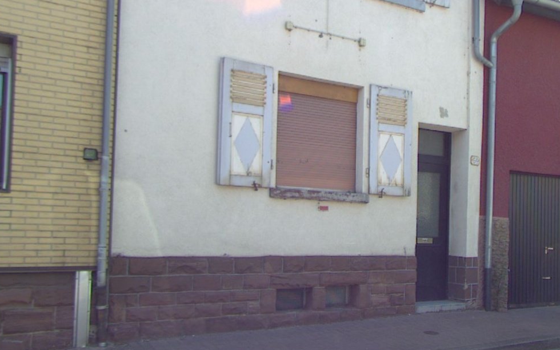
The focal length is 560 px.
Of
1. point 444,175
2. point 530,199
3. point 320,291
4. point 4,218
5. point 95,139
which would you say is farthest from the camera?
point 530,199

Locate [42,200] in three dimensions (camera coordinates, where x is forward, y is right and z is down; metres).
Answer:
(5.71, -2.35, 0.25)

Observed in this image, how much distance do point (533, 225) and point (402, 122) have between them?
3435 mm

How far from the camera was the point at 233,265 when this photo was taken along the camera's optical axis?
21.6 ft

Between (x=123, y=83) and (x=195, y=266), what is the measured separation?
2.08 m

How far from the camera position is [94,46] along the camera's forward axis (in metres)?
6.03

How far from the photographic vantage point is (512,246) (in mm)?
9102

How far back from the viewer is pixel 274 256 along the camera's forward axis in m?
6.84

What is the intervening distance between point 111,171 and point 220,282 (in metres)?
1.70

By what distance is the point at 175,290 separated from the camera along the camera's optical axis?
247 inches

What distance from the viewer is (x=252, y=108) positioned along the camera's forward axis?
6.82 m

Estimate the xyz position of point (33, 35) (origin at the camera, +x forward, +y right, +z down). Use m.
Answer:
(5.73, -2.41, -1.30)

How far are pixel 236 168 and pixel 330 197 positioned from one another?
135 cm

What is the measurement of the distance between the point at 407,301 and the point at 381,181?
1674mm

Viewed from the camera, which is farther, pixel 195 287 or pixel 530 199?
pixel 530 199

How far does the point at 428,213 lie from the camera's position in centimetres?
888

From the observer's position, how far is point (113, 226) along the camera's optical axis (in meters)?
6.07

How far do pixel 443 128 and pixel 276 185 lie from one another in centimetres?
312

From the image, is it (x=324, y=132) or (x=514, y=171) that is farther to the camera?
(x=514, y=171)

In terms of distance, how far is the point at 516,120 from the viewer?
8.91 meters

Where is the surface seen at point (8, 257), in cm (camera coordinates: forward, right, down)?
(553, -261, 77)

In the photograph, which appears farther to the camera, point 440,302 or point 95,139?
point 440,302

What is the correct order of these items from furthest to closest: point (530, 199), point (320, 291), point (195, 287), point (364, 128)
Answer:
point (530, 199)
point (364, 128)
point (320, 291)
point (195, 287)
